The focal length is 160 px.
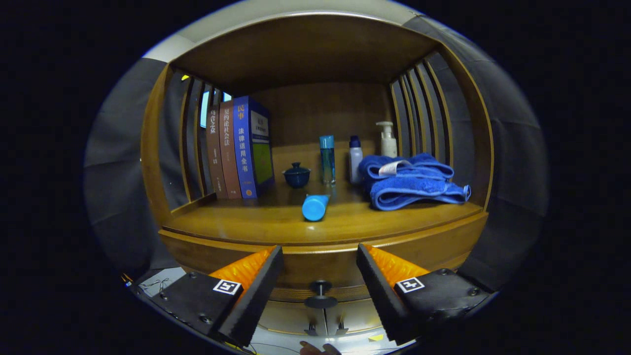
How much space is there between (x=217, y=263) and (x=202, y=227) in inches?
3.00

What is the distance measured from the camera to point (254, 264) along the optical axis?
4.08 inches

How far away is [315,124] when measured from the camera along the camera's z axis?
1.516ft

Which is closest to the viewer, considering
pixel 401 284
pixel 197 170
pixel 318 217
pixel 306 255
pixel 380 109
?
pixel 401 284

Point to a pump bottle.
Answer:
[387, 139]

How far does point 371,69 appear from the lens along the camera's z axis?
12.71 inches

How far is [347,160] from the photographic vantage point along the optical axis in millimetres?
488

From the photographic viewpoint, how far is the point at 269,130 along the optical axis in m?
0.453

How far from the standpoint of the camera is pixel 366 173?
0.257 m

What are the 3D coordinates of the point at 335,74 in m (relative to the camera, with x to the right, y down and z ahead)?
(0.048, -0.371, 0.372)

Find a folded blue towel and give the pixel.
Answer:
[411,180]

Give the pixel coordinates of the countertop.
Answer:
(276,224)

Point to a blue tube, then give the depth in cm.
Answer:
[315,207], 21.4 cm

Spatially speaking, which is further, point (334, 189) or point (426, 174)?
point (334, 189)

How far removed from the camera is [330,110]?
452 millimetres

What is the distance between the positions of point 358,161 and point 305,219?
240 millimetres

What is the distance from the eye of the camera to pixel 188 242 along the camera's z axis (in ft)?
0.477

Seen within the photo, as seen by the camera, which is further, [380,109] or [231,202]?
[380,109]

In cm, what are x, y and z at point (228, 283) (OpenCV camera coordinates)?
(-5.2, 6.5, 6.4)

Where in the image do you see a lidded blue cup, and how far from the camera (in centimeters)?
[297,175], 38.5 centimeters

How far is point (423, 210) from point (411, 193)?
0.040 metres

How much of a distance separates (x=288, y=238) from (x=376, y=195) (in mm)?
136

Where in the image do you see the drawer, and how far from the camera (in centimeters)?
(320, 273), 14.7 centimeters
